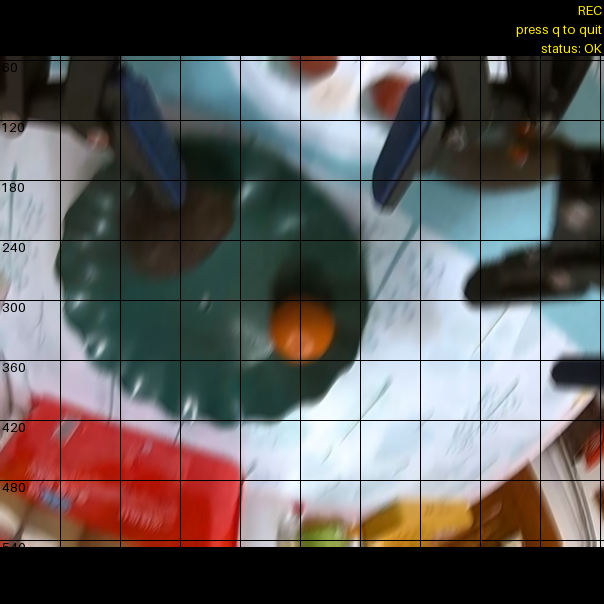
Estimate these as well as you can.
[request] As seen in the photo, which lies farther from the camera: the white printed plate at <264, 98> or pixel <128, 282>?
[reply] pixel <128, 282>
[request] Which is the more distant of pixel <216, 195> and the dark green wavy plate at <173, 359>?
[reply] the dark green wavy plate at <173, 359>
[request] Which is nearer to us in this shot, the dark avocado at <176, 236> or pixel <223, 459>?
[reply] the dark avocado at <176, 236>
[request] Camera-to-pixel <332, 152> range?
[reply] 196 mm
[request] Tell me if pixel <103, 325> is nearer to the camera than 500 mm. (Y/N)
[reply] Y
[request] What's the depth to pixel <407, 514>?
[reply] 403 mm
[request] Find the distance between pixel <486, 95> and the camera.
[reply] 56 mm
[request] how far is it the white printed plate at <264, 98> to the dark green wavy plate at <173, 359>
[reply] 219 mm
